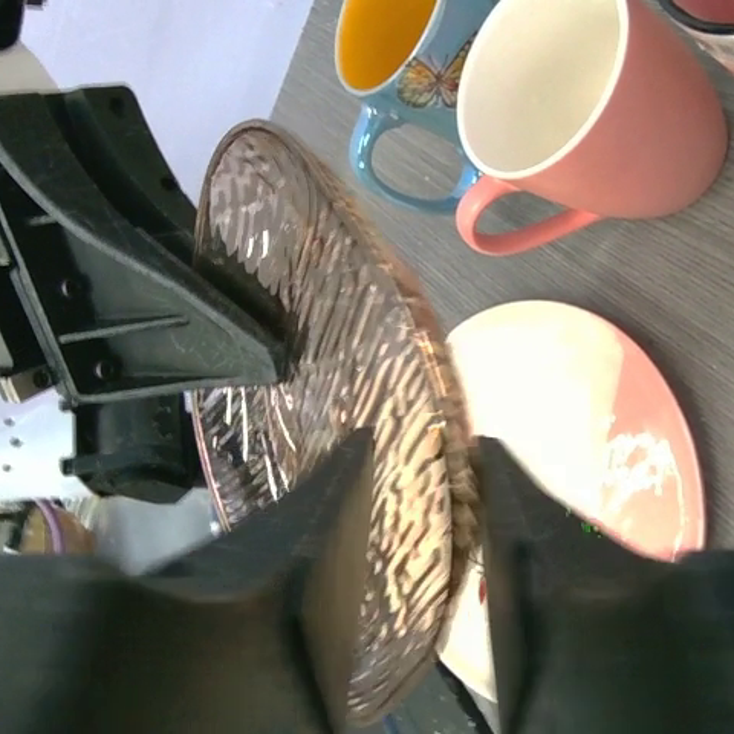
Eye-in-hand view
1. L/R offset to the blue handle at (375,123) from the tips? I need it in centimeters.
Left: 2.7 centimeters.
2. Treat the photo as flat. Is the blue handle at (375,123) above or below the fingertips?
Above.
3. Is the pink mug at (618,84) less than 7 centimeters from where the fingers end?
No.
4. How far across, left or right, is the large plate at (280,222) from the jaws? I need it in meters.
Left: 0.039 meters.
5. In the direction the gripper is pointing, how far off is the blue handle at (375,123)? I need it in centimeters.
21.8 centimeters.
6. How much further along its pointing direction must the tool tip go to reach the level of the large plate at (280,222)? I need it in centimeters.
6.4 centimeters.
